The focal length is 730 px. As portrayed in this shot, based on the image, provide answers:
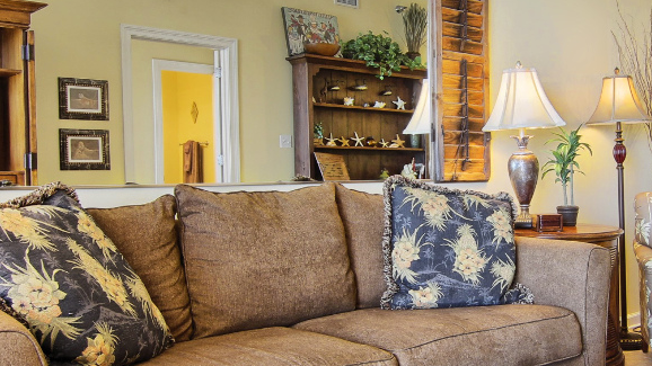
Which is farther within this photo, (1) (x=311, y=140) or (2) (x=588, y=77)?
(2) (x=588, y=77)

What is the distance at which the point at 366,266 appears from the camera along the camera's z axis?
2.67 m

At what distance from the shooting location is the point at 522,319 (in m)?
2.30

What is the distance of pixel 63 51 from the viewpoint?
2453 millimetres

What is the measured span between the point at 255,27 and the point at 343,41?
39cm

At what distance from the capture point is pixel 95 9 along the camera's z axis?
98.3 inches

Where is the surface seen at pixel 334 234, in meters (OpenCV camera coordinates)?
(0.04, 0.18, 2.61)

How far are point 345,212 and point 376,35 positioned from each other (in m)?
0.84

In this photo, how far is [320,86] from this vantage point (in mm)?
2928

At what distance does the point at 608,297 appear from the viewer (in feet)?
8.15

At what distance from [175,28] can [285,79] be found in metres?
0.43

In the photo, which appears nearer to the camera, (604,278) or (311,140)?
(604,278)

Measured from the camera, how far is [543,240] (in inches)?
105

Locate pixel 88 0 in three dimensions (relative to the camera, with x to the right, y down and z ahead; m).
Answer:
(-0.73, -0.58, 2.49)

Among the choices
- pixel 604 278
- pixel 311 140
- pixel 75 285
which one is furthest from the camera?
pixel 311 140

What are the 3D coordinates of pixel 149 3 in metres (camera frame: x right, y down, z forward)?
(-0.57, -0.60, 2.59)

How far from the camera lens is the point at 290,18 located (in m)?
2.84

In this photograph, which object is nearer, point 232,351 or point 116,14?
point 232,351

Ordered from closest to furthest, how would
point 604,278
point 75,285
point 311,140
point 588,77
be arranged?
point 75,285 < point 604,278 < point 311,140 < point 588,77

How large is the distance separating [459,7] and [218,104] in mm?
1327

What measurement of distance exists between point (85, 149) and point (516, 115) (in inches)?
70.2

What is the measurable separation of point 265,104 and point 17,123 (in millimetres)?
808

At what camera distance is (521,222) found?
321cm
